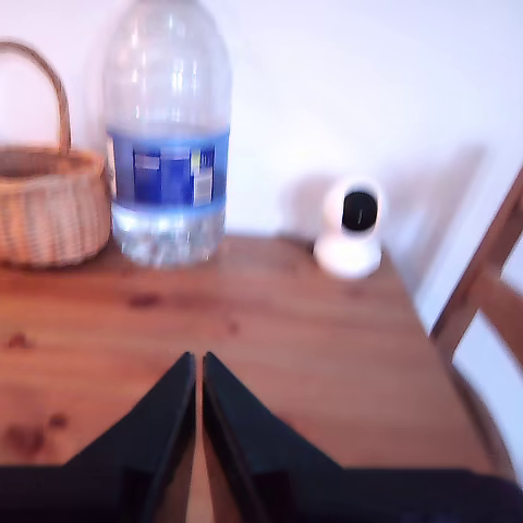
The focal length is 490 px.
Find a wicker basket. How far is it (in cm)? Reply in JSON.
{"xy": [28, 206], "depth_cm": 57.7}
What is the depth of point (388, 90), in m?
0.623
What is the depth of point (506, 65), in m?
0.591
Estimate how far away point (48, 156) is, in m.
0.719
